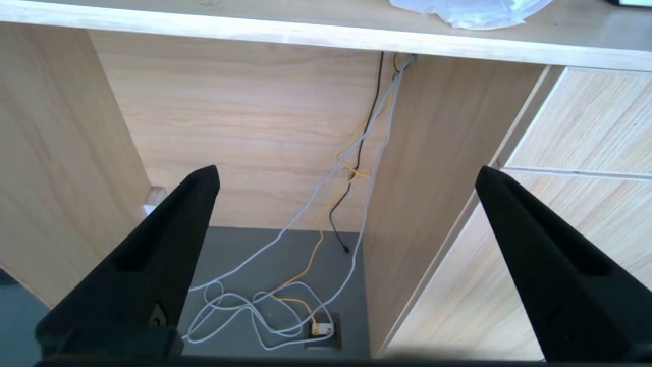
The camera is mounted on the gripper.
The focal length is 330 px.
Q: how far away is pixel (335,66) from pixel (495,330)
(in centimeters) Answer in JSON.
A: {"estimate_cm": 74.0}
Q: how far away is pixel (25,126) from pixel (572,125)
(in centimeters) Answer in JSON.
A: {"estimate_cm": 89.5}
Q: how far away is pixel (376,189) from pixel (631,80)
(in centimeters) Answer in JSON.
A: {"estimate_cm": 84.1}
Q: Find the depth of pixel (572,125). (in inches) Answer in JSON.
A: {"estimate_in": 13.0}
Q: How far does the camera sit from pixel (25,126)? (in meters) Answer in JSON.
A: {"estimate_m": 0.652}
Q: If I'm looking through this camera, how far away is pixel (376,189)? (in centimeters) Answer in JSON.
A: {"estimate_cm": 111.9}
